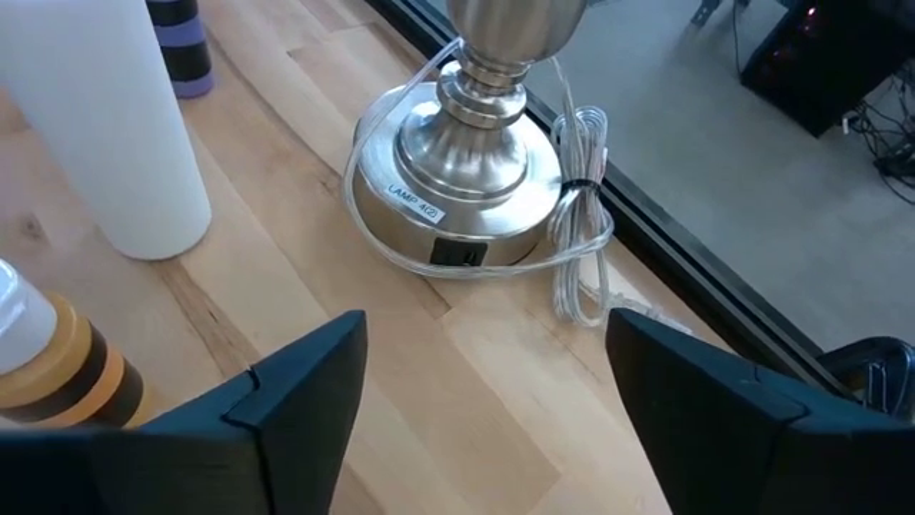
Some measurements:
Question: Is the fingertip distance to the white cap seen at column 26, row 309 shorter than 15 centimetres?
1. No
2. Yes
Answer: 2.

